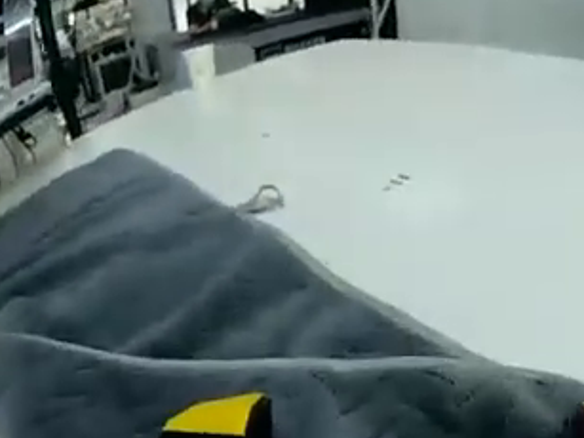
### Looking at this photo, is the surface at <427, 286> or the surface at <554, 63> farther from where the picture was taken? Use a full sentence.
When the surface at <427, 286> and the surface at <554, 63> are compared by camera distance, the farther is the surface at <554, 63>.

### Looking at this photo, is the surface at <305, 33> or the surface at <390, 393> farther from where the picture was taken? Use a full sentence.
When the surface at <305, 33> and the surface at <390, 393> are compared by camera distance, the farther is the surface at <305, 33>.

### Looking at this photo, is the surface at <438, 433> or the surface at <457, 147> farther from where the picture was taken? Use a full sentence.
When the surface at <438, 433> and the surface at <457, 147> are compared by camera distance, the farther is the surface at <457, 147>.

### In three-dimensional space, how far apart are the surface at <390, 393> and the surface at <457, 147>? Use a full sentence.
The actual distance between the surface at <390, 393> and the surface at <457, 147> is close to 0.250 m.

### If I'm looking through this camera, how far away is the surface at <78, 330>? Use a full sentence.
From the viewpoint of this photo, the surface at <78, 330> is 0.223 m away.

### Measure the straight-line distance from the surface at <438, 433> to the surface at <554, 63>. Use a full sentence.
The surface at <554, 63> lies at a distance from the surface at <438, 433> of about 0.690 m.

### what's the real distance the surface at <305, 33> to the surface at <427, 286>
Use a full sentence.
The real-world distance between the surface at <305, 33> and the surface at <427, 286> is approximately 2.452 m.

